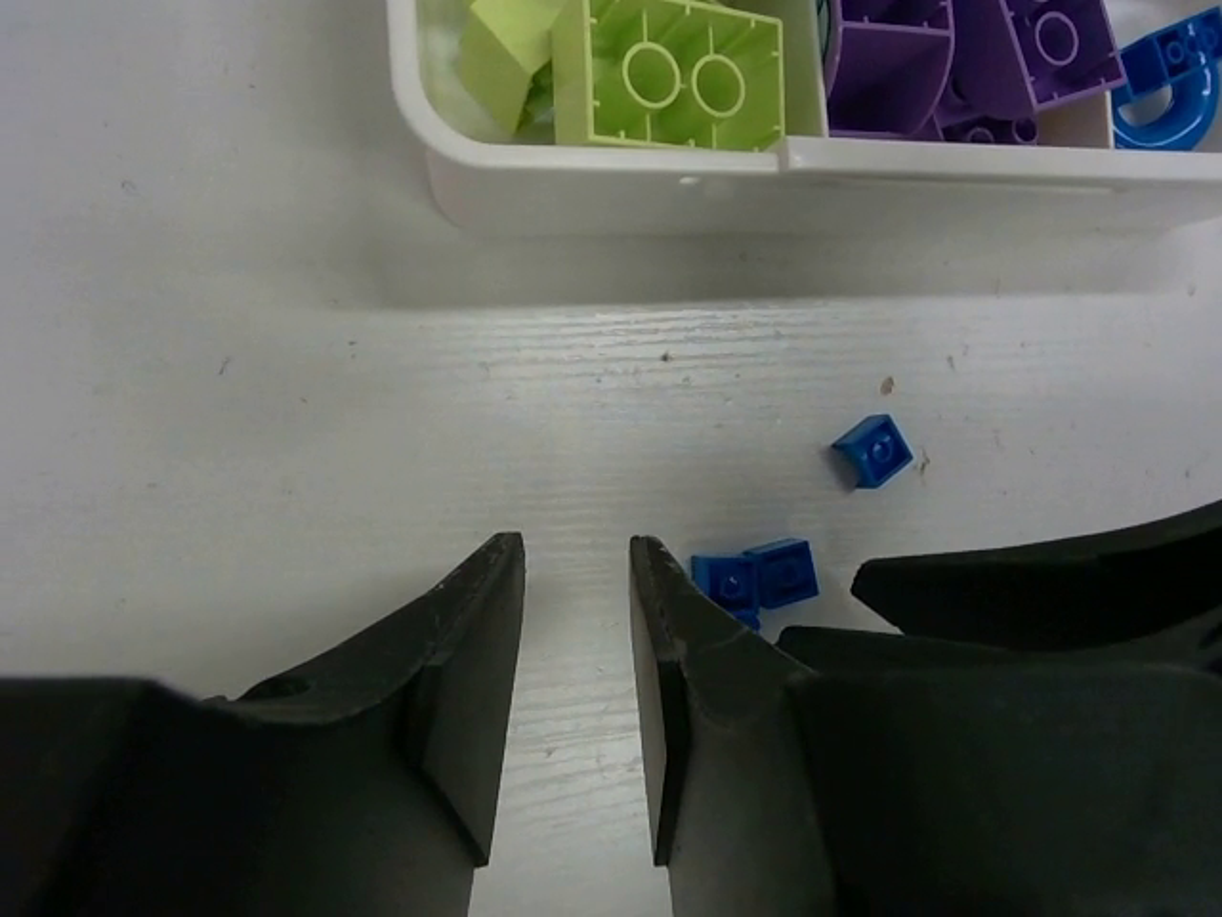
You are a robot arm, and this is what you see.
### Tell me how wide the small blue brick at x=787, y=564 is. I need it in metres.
0.016 metres

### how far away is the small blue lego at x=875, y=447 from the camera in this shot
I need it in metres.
0.210 metres

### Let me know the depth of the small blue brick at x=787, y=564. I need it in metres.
0.205 metres

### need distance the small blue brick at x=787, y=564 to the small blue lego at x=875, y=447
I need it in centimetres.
4.2 centimetres

